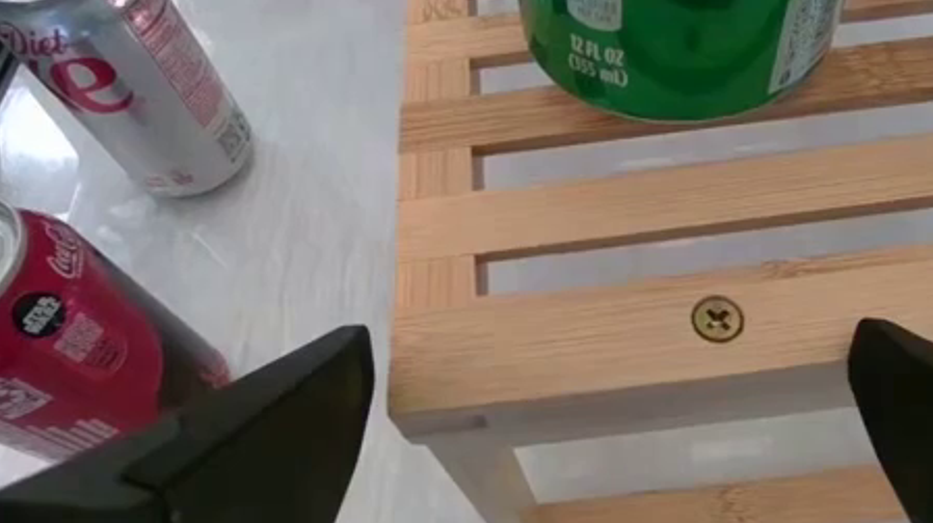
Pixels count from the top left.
Looking at the image, is the red Zero can at <46, 355> situated on the gripper's left or right?
Left
